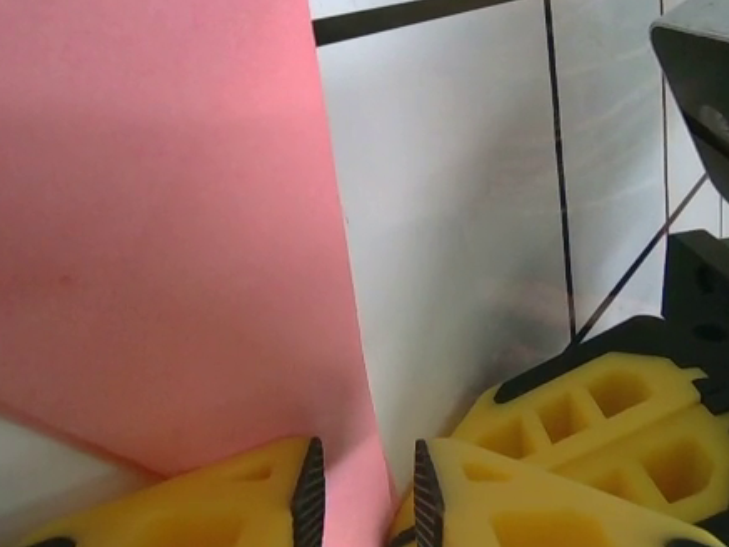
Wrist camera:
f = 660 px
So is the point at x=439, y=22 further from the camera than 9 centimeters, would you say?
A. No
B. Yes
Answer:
B
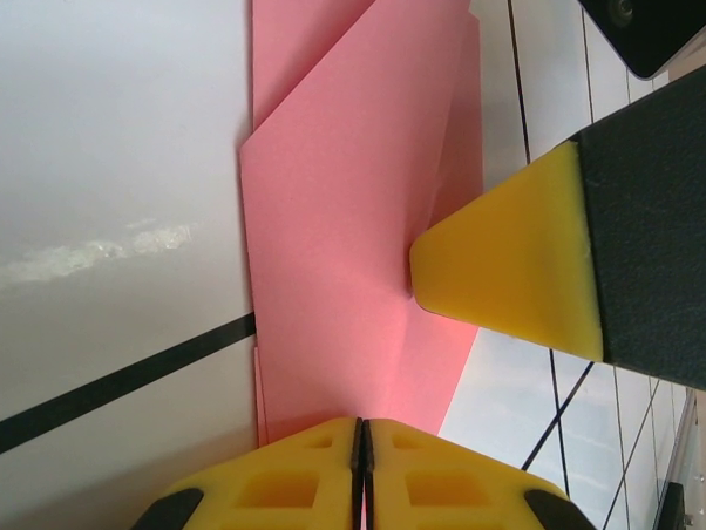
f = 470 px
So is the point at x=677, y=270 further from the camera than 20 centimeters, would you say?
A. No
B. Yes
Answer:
A
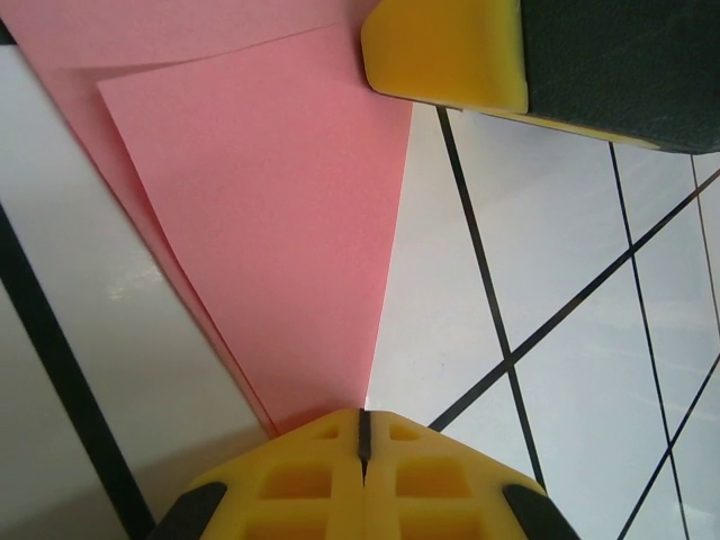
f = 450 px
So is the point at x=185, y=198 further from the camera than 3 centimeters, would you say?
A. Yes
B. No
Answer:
A
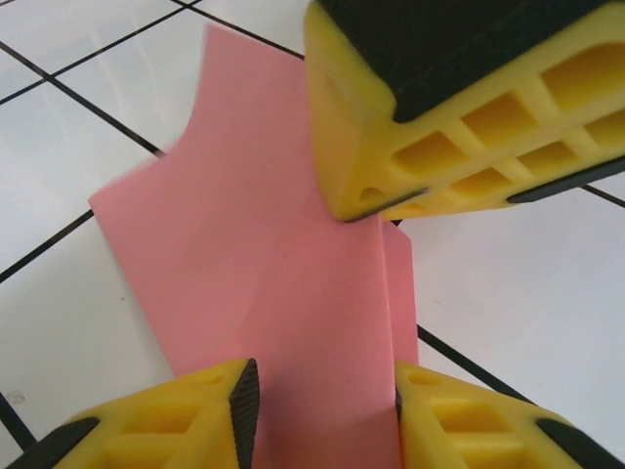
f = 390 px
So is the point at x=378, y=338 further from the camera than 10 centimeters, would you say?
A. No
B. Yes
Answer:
A
